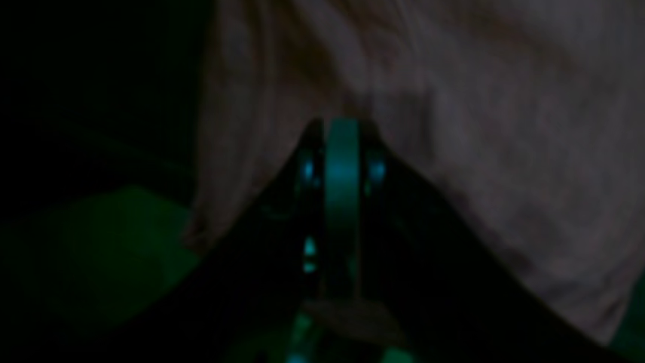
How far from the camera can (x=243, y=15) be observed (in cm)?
20.3

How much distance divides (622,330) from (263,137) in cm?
20.2

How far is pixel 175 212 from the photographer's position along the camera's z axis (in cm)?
27.8

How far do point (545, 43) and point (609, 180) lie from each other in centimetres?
6.4

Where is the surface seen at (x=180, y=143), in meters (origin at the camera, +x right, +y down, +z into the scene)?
(-0.085, -0.023, 0.256)

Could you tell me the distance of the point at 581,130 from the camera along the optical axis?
0.544 ft

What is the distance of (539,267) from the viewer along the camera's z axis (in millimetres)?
179

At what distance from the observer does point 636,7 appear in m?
0.146

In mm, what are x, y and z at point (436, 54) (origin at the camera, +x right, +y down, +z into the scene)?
(50, -56, 179)

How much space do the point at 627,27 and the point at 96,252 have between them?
348 millimetres

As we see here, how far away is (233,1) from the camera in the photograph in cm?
20.3

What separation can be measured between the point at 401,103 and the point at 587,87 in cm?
7.6

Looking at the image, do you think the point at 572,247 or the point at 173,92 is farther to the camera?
the point at 173,92

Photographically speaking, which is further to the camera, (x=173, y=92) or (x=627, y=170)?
(x=173, y=92)

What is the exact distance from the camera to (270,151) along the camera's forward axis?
22.0 centimetres

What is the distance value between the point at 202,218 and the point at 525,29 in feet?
0.621

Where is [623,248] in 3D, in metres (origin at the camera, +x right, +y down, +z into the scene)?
(0.133, 0.030, 0.173)

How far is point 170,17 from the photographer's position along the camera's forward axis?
22.9 centimetres

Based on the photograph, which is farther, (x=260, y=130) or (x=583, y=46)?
(x=260, y=130)

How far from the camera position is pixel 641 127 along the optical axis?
0.158 m

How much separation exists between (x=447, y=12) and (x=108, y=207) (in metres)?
0.255
